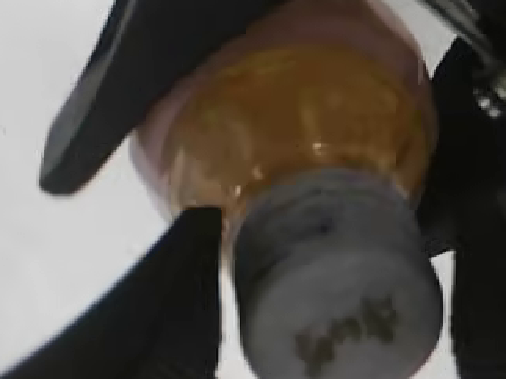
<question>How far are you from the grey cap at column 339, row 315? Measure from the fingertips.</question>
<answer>Approximately 0.7 inches.</answer>
